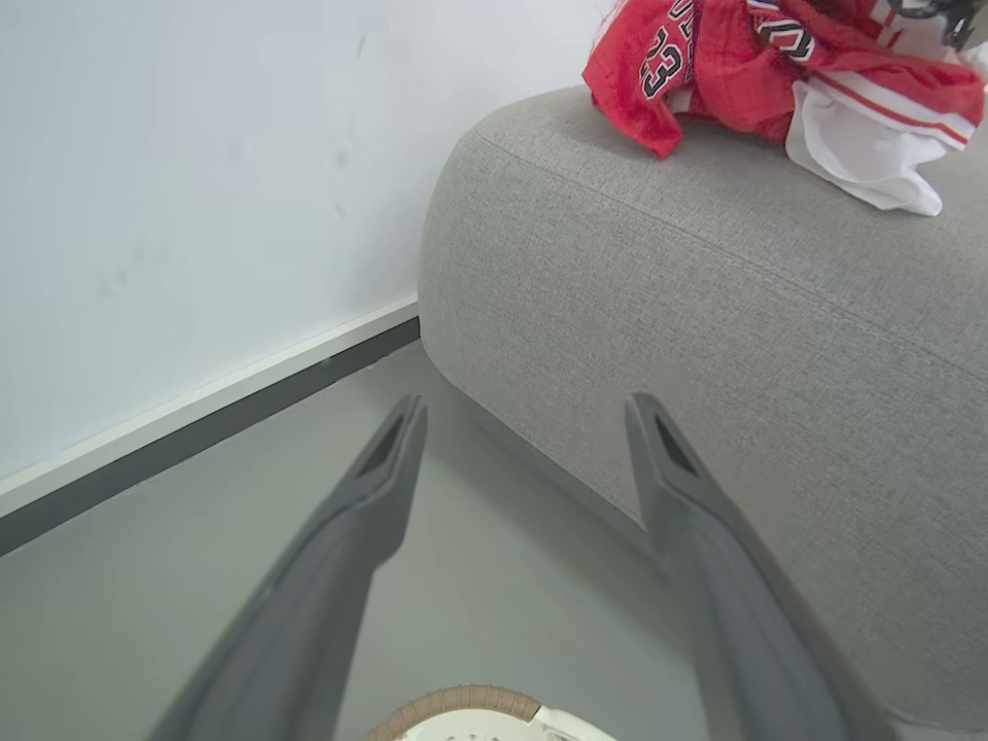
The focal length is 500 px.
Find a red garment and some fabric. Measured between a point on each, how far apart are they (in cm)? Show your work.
Red garment: pixel (715, 53), depth ≈ 29.7 cm
Fabric: pixel (913, 368), depth ≈ 25.4 cm
Gap across the image ≈ 21.3 cm
Depth gap = 29.7 - 25.4 = 4.3 cm
Distance = √(gap across the image² + depth gap²) = √(21.3² + 4.3²) = 21.7 cm
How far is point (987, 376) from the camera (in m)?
0.243
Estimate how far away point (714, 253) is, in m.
0.296
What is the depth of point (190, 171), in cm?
36.7
